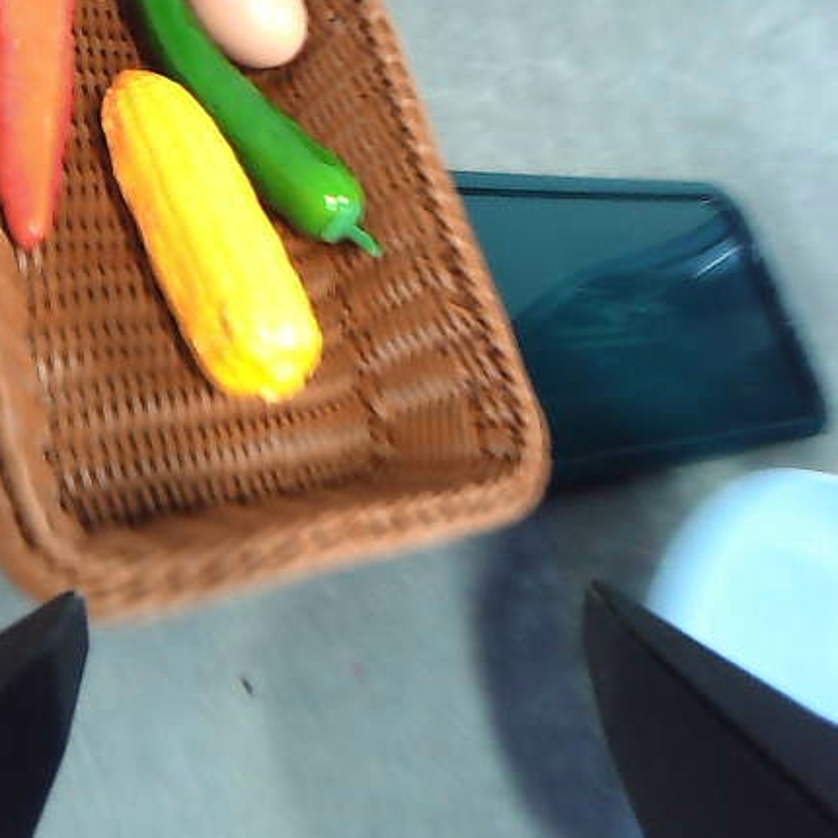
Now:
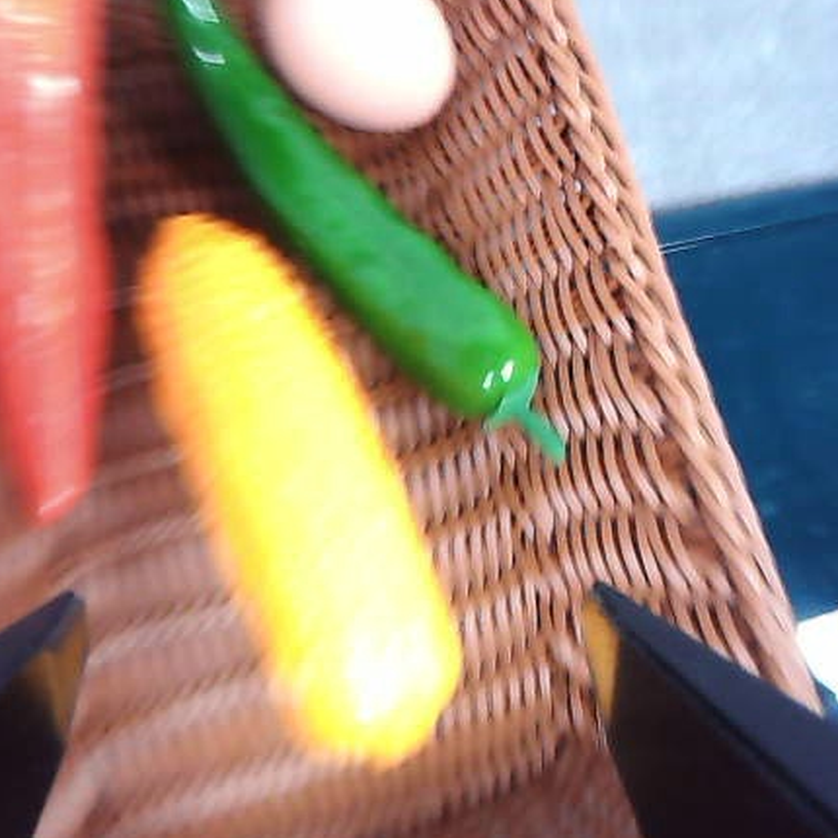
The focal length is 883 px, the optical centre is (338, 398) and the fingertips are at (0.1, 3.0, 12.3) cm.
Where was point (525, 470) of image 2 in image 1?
[349, 289]
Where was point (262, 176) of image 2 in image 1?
[186, 69]
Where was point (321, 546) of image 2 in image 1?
[236, 247]
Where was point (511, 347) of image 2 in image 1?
[346, 186]
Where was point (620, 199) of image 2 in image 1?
[410, 105]
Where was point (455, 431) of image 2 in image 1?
[304, 265]
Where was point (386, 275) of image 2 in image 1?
[265, 137]
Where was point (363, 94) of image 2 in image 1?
[251, 35]
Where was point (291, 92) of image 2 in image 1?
[204, 30]
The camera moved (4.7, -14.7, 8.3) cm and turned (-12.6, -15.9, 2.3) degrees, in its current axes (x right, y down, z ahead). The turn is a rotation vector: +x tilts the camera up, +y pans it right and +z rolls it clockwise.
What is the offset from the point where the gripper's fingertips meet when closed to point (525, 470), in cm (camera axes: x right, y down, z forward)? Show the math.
In image 1: (349, 289)
Lens distortion: small
Corrected for the turn = (349, 289) rotated by (12.6, 15.9, -2.3) degrees = (601, 66)
Disparity in y = 66 - 470 = -404 px
Pixels from centre = 66 - 398 = -332 px
Depth = (focal length * move down - pixels from centre * move ahead) / disparity = (883 * (-14.7) - (-332) * 8.3) / (-404) = (-12980.1 - (-2755.6)) / (-404) = -10224.5 / (-404) = 25.3 cm
Right of the camera = (x - centre x) * depth / focal length = (525 - 338) * 25.3 / 883 = 5.4 cm
Down from the camera = (y - centre y) * depth / focal length = (470 - 398) * 25.3 / 883 = 2.1 cm
From the fingertips = (right, down, depth) - fingertips = (5.4, 2.1, 25.3) - (0.1, 3.0, 12.3) = (5.3, -0.9, 13.0) cm
Between the fingers? no
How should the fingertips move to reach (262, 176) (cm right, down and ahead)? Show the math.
In image 1: (186, 69)
Lens distortion: small
Corrected for the turn = (186, 69) rotated by (12.6, 15.9, -2.3) degrees = (412, -169)
Disparity in y = -169 - 176 = -345 px
Pixels from centre = -169 - 398 = -567 px
Depth = (focal length * move down - pixels from centre * move ahead) / disparity = (883 * (-14.7) - (-567) * 8.3) / (-345) = (-12980.1 - (-4706.1)) / (-345) = -8274 / (-345) = 24.0 cm
Right of the camera = (x - centre x) * depth / focal length = (262 - 338) * 24.0 / 883 = -2.1 cm
Down from the camera = (y - centre y) * depth / focal length = (176 - 398) * 24.0 / 883 = -6.0 cm
From the fingertips = (right, down, depth) - fingertips = (-2.1, -6.0, 24.0) - (0.1, 3.0, 12.3) = (-2.2, -9.0, 11.7) cm
Between the fingers? no
